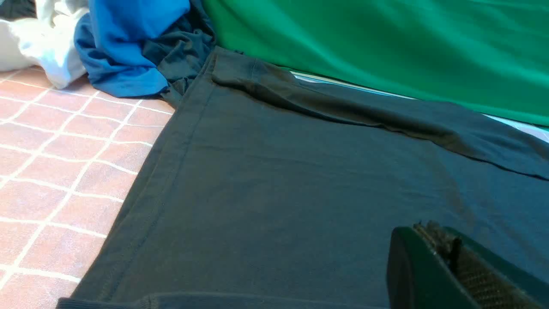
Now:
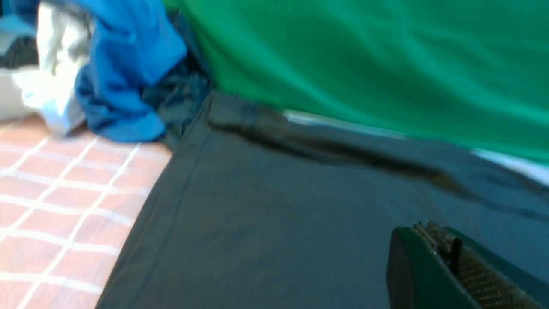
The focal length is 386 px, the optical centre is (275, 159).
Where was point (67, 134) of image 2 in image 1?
[68, 87]
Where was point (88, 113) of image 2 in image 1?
[88, 66]
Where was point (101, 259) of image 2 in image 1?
[105, 206]
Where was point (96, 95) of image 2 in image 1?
[96, 47]
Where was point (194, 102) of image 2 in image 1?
[197, 58]
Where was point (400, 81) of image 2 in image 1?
[411, 41]
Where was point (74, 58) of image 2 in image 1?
[73, 9]
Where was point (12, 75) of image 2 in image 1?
[8, 24]
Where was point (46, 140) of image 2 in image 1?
[46, 92]
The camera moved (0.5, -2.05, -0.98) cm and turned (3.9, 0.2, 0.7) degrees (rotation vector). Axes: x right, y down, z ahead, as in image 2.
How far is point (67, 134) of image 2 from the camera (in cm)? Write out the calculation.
Same point in image 1: (68, 87)
Lens distortion: small
With the camera's turn undone = (68, 87) rotated by (-3.9, -0.2, -0.7) degrees = (68, 116)
Disparity in y = 116 - 134 = -18 px
Pixels from centre = 116 - 159 = -43 px
Depth = (focal length * move down - pixels from centre * move ahead) / disparity = (386 * (-2.05) - (-43) * (-0.98)) / (-18) = (-791.3 - 42.14) / (-18) = -833.44 / (-18) = 46.3 cm
